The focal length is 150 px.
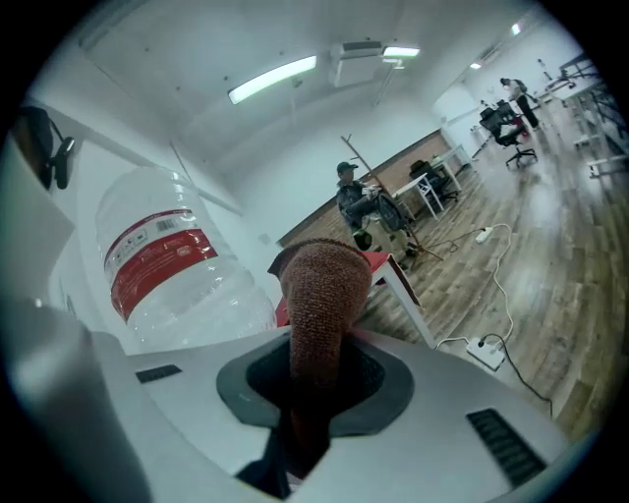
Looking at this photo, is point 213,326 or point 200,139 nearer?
point 213,326

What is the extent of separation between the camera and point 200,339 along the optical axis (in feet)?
0.440

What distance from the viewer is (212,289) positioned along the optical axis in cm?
17.1

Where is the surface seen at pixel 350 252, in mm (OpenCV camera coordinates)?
(18, 0, 87)

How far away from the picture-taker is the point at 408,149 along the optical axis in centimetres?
264.2

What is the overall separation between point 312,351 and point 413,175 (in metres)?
3.565

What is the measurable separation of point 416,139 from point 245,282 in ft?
13.970

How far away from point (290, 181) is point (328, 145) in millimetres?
1033

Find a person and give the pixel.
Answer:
[354, 202]

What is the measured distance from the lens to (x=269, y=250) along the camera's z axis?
8.050 ft

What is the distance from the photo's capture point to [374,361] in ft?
0.198

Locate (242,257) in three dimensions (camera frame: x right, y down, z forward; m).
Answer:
(-0.736, 0.041, 1.325)

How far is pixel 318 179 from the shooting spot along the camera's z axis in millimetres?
2543

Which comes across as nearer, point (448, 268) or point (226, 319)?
point (226, 319)

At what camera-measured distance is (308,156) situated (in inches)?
97.30

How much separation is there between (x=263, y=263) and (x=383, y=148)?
10.368 feet

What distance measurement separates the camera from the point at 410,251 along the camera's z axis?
6.151ft

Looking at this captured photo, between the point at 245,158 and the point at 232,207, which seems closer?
the point at 232,207
